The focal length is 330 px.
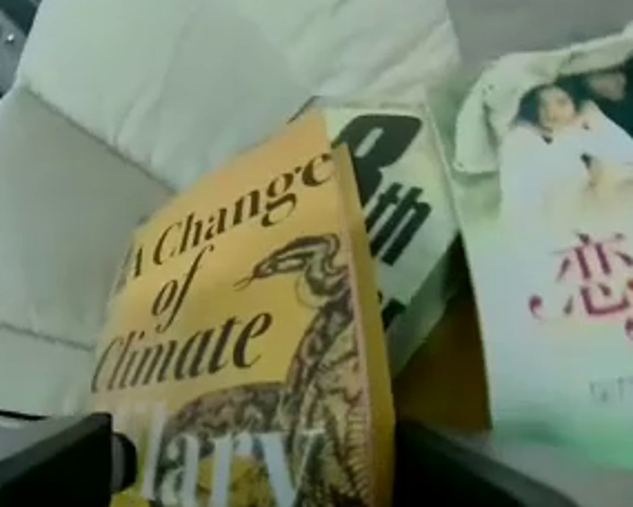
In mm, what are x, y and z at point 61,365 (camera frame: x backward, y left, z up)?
(-200, 193, -88)

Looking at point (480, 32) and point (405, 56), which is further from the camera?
point (405, 56)

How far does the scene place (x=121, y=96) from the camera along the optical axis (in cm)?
24.4

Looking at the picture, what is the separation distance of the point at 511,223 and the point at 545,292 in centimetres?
2.7

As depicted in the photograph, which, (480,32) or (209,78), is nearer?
(480,32)

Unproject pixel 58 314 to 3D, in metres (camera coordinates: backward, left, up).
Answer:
(-0.211, 0.202, -0.049)

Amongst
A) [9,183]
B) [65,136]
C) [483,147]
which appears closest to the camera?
[483,147]

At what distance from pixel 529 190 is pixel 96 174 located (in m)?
0.301

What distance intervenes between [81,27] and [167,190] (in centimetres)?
18.7

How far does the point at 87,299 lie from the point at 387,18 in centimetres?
31.7

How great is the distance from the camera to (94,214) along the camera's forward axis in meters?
0.234

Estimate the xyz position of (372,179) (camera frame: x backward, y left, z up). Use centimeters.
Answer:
(-17.6, -3.0, 3.9)

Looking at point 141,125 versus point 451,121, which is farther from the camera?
point 141,125

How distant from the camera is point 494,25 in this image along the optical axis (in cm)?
19.8

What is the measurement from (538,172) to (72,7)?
39.5cm

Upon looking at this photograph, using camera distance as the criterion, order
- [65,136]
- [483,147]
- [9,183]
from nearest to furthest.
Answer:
[483,147] < [9,183] < [65,136]

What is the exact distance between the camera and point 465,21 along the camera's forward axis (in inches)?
8.43

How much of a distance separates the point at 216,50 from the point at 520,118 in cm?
22.5

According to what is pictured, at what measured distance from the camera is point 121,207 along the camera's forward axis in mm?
246

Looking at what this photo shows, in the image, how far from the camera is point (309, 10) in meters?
0.227

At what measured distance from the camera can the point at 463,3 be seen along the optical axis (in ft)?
0.677

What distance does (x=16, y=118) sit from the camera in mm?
229

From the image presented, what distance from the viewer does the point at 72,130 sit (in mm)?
249
